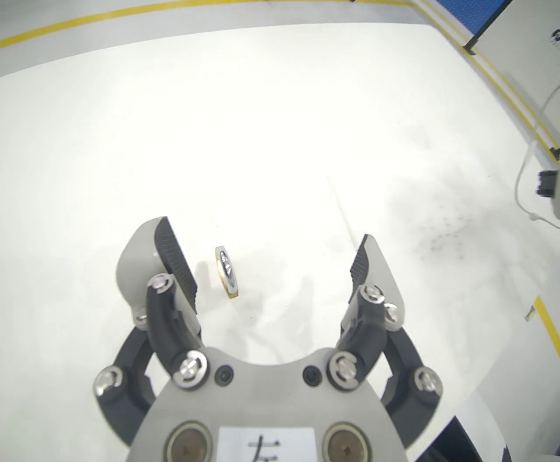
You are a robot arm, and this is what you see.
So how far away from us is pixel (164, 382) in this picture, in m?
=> approximately 0.165 metres
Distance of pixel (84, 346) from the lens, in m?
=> approximately 0.158 metres
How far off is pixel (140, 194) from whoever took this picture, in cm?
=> approximately 20.3 centimetres
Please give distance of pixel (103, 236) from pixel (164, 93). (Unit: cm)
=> approximately 18.5 centimetres
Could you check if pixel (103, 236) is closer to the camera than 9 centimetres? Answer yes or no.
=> no
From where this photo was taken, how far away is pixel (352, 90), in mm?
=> approximately 325 millimetres
